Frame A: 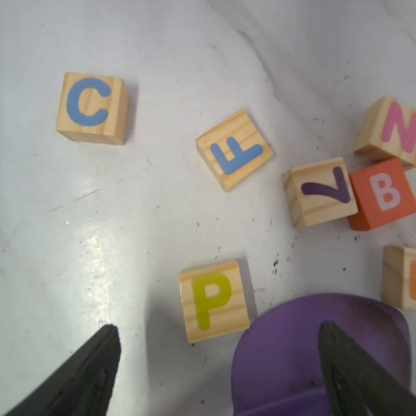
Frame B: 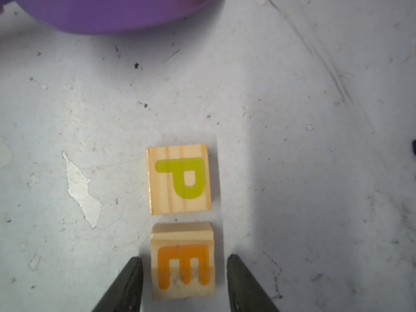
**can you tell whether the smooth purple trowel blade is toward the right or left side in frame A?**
right

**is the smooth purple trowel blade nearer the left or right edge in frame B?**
left

